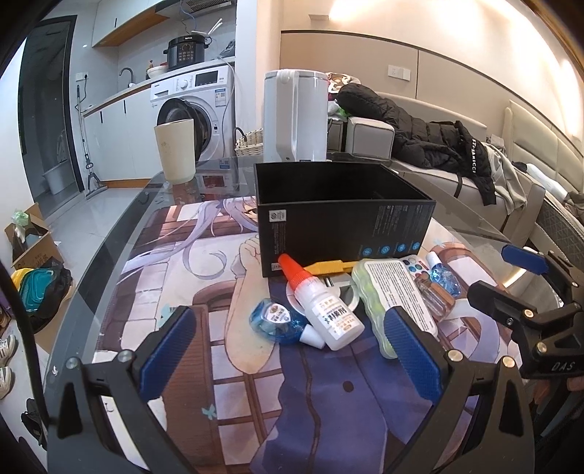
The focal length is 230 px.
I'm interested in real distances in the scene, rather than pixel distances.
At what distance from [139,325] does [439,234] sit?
37.4 centimetres

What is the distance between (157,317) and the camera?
0.159 metres

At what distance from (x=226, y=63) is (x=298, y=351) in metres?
1.380

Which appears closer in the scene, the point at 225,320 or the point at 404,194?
the point at 225,320

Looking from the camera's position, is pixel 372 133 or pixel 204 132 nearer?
pixel 372 133

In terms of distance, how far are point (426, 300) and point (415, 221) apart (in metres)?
0.081

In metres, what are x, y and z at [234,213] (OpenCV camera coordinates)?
(-0.078, -0.040, 0.301)

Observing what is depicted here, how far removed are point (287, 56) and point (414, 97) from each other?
0.985m

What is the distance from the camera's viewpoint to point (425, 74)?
1071 millimetres

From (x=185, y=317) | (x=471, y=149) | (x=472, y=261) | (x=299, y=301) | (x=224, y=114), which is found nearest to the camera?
(x=185, y=317)

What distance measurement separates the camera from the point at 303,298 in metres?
0.147

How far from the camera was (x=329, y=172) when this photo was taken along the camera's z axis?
275 mm

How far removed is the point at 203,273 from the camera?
8.10 inches

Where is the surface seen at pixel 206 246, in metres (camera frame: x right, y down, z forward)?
(-0.095, 0.005, 0.240)

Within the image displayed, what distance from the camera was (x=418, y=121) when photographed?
3.376ft

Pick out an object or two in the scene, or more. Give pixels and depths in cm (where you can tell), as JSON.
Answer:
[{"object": "tabletop", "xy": [123, 221], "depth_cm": 29.2}, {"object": "red cap", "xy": [294, 273], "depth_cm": 16.1}, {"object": "white label", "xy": [389, 303]}]

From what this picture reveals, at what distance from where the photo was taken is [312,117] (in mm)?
393

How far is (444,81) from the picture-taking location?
105.0 cm
